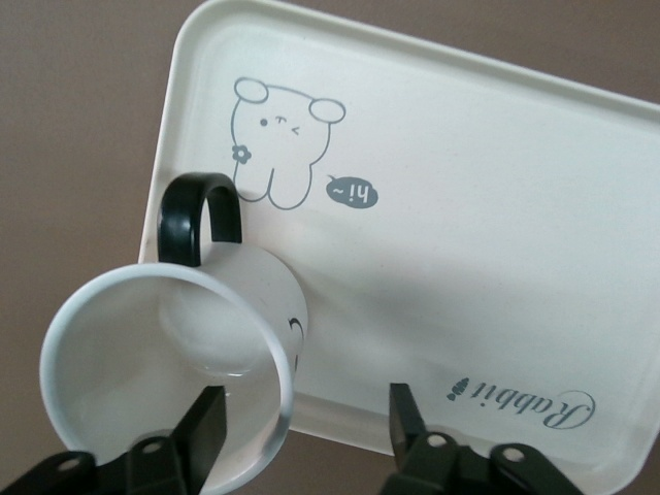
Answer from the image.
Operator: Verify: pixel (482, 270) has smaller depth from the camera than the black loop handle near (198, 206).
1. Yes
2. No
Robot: 2.
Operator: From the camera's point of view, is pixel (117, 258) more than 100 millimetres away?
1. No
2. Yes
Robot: 2.
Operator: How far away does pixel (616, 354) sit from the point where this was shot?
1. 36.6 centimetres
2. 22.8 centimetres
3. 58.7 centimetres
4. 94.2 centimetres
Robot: 2.
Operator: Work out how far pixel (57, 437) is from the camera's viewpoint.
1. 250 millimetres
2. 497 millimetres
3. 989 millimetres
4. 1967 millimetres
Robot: 1.
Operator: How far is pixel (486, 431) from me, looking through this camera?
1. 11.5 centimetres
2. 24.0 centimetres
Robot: 2.
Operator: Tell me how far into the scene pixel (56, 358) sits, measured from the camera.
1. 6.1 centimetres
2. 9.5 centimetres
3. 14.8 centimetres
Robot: 3.
